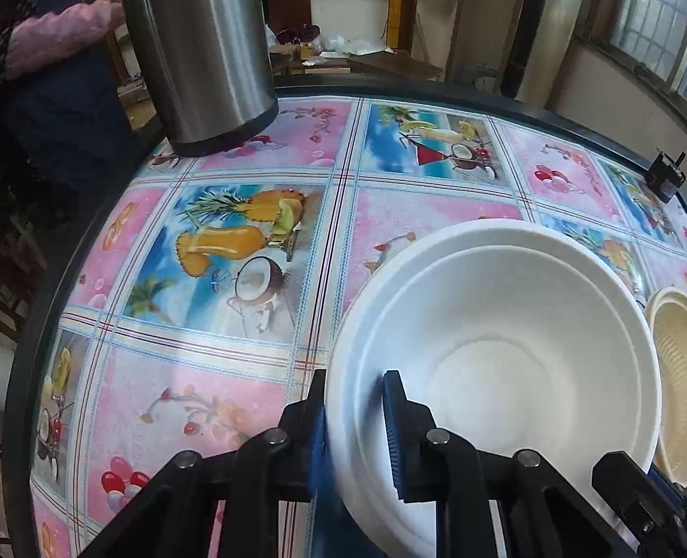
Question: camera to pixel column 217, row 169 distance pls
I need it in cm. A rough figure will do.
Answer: 24

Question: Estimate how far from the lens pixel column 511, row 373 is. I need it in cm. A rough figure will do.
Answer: 14

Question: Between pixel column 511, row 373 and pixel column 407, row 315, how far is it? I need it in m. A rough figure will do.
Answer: 0.07

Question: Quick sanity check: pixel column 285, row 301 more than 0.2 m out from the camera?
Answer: no

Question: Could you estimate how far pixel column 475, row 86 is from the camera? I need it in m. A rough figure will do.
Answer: 1.64

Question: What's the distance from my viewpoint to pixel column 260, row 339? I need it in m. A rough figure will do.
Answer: 0.16

